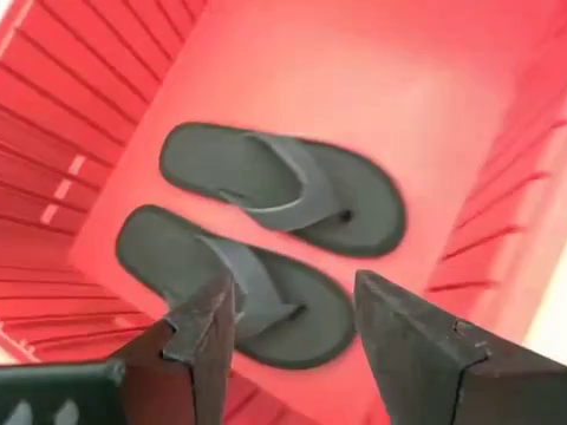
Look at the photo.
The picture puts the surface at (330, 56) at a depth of 46 centimeters.
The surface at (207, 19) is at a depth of 50 centimeters.
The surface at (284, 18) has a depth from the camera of 48 centimeters.
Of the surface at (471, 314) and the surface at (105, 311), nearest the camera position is the surface at (471, 314).
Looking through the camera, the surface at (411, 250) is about 39 centimeters away.
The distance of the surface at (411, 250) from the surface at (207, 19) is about 39 centimeters.
